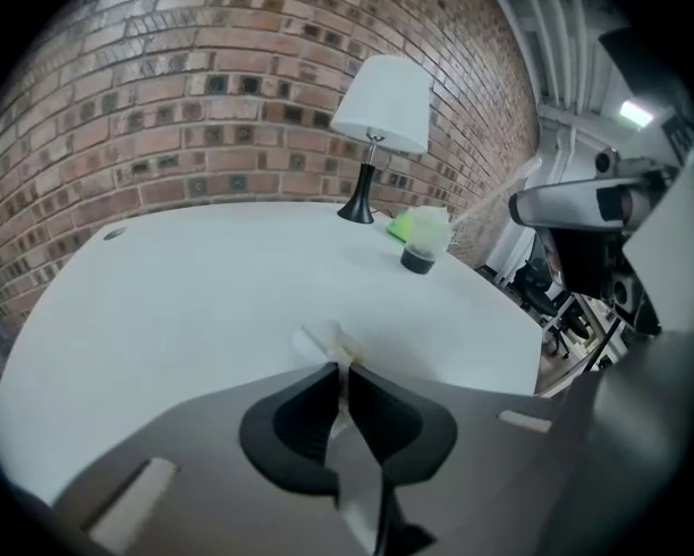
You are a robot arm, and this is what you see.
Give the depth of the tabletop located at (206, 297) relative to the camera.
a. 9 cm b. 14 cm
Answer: b
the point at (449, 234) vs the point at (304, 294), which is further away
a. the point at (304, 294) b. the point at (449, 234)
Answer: b
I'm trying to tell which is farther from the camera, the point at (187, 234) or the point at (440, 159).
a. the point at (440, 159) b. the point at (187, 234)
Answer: a
